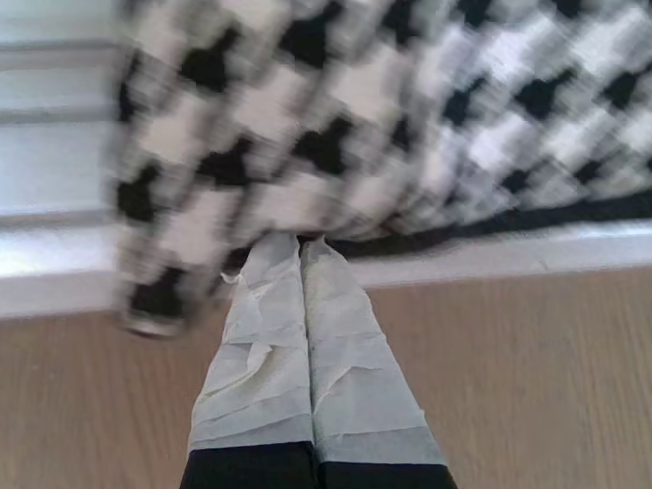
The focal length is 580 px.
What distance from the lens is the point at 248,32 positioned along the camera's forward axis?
0.379 feet

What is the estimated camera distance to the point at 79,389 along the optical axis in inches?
10.32

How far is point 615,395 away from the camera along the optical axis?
332 mm

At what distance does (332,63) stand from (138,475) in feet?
0.74

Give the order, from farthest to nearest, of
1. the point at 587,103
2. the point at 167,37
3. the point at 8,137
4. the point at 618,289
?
1. the point at 618,289
2. the point at 8,137
3. the point at 587,103
4. the point at 167,37

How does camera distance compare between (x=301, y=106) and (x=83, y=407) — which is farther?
(x=83, y=407)

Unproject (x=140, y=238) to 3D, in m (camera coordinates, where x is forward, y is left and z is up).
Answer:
(0.121, 0.040, 0.001)

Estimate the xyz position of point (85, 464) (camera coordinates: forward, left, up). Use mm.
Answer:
(257, 116, -106)

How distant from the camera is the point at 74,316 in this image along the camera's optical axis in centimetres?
26.5

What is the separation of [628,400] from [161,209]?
1.000 ft

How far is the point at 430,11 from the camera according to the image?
0.415 feet

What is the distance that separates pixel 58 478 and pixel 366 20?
246 millimetres

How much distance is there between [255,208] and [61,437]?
0.20m

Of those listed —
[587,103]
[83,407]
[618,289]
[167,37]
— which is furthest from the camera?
[618,289]

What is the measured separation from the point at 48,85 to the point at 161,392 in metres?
0.15

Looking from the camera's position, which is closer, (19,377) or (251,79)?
(251,79)

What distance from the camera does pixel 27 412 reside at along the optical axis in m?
0.25

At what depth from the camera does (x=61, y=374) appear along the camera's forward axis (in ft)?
0.86

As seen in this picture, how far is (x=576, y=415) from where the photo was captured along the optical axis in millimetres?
324

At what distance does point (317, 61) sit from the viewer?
120 millimetres

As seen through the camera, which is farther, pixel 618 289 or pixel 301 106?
pixel 618 289

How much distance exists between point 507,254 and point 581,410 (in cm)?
9.7

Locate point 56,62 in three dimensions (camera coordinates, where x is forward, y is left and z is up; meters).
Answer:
(0.214, 0.105, 0.071)
